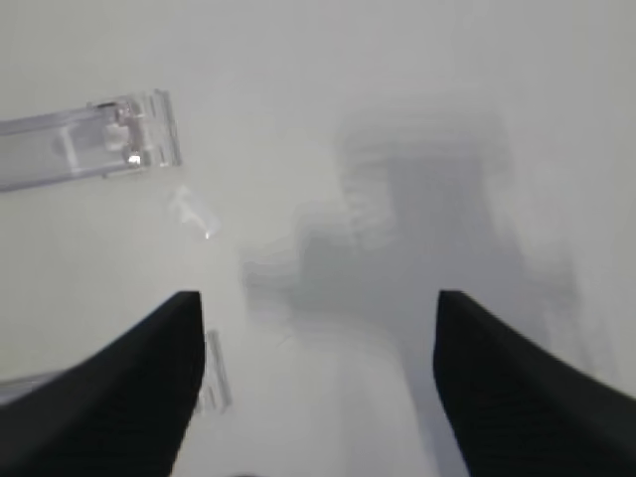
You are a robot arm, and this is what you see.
| the surface at (x=145, y=31) distance to camera (inches) | 9.4 |
| the surface at (x=530, y=140) range from camera (inches) | 9.8 |
| the surface at (x=72, y=216) depth estimate (inches) | 9.4 |
| the surface at (x=386, y=371) range from camera (inches) | 9.7 |
| the surface at (x=51, y=181) distance from lens (inches) | 9.4 |
| estimated depth of the surface at (x=75, y=356) (inches) | 9.4 |
| the surface at (x=84, y=397) z distance from camera (inches) | 2.9 |
